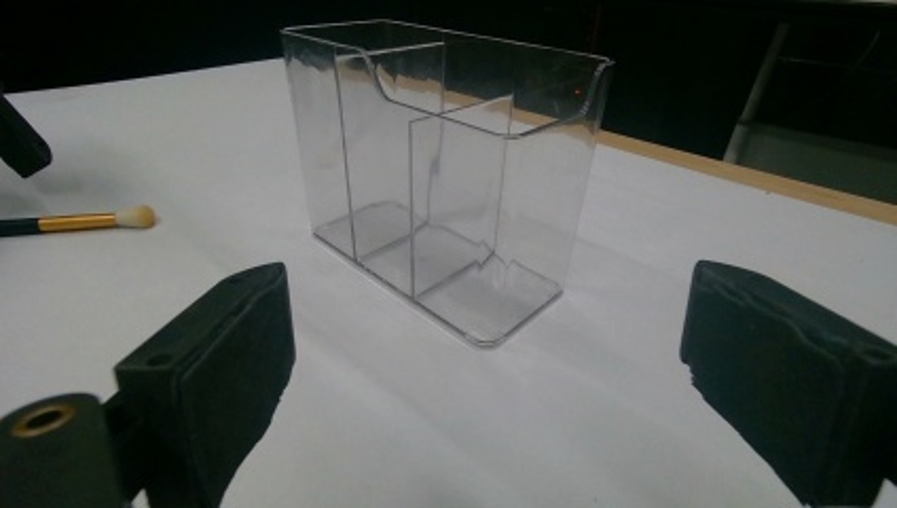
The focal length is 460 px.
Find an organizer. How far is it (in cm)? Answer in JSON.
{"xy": [430, 214], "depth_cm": 16.7}
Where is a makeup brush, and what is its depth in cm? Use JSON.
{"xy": [136, 216], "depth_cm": 24.2}
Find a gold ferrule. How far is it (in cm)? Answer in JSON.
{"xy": [70, 223], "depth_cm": 23.7}
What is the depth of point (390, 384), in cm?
16.4
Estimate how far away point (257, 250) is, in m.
0.231
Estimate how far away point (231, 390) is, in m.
0.068
